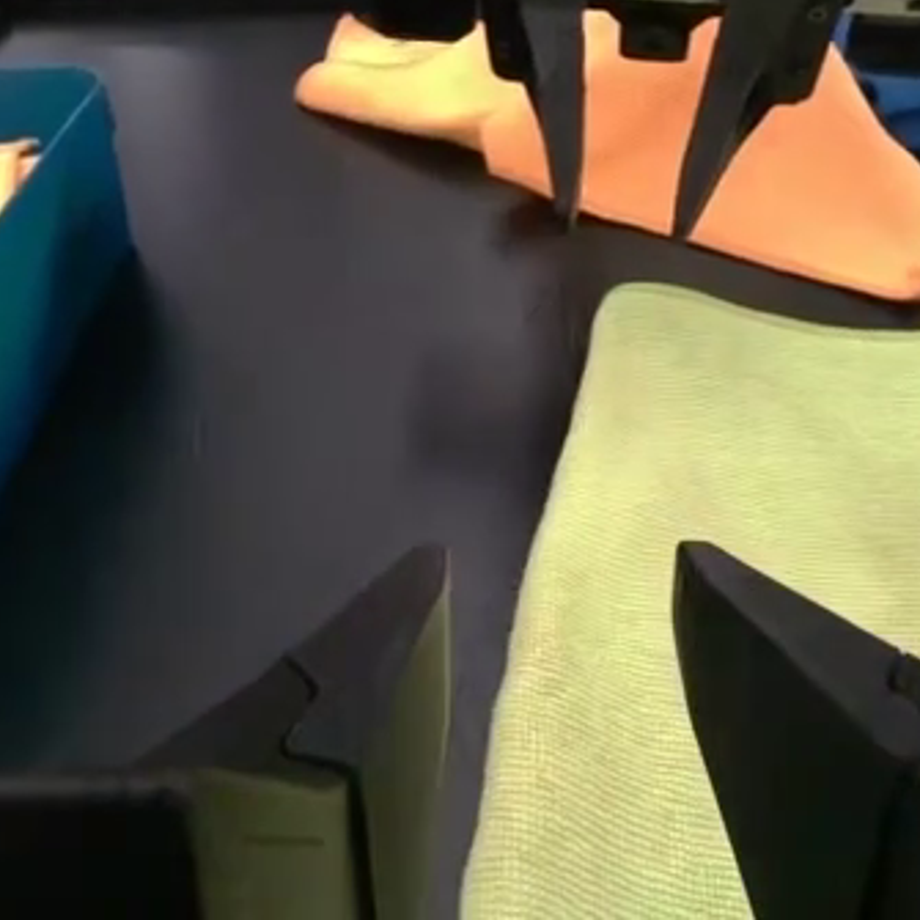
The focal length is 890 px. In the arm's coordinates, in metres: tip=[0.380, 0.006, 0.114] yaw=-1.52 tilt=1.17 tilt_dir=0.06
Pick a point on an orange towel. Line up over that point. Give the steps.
Orange towel: pixel (828, 210)
Spot straight below the gripper: below the image
Error right in the image ≈ 0.121 m
Error up in the image ≈ 0.245 m
Image right, in the arm's axes = (cos(yaw), sin(yaw)) = (cos(-1.52), sin(-1.52)) = (0.051, -0.999)
Image up, in the arm's axes = (-sin(yaw), cos(yaw)) = (0.999, 0.051)
Move = error right * image right + error up * image up = 0.121 * (0.051, -0.999) + 0.245 * (0.999, 0.051) = (0.251, -0.108) m
Goal = tip + move = (0.380, 0.006) + (0.251, -0.108) = (0.631, -0.102) m
Length of the move = sqrt(0.251^2 + (-0.108)^2) = 0.273 m
Lined up already (within 0.02 m)? 0.273 >= 0.02, so no
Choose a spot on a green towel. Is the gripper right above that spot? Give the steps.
Green towel: pixel (847, 451)
Spot straight below the gripper: below the image
Error right in the image ≈ 0.099 m
Error up in the image ≈ 0.131 m
Image right, in the arm's axes = (cos(yaw), sin(yaw)) = (cos(-1.52), sin(-1.52)) = (0.051, -0.999)
Image up, in the arm's axes = (-sin(yaw), cos(yaw)) = (0.999, 0.051)
Move = error right * image right + error up * image up = 0.099 * (0.051, -0.999) + 0.131 * (0.999, 0.051) = (0.136, -0.092) m
Goal = tip + move = (0.380, 0.006) + (0.136, -0.092) = (0.516, -0.086) m
Length of the move = sqrt(0.136^2 + (-0.092)^2) = 0.164 m
Lined up (within 0.02 m)? 0.164 >= 0.02, so no
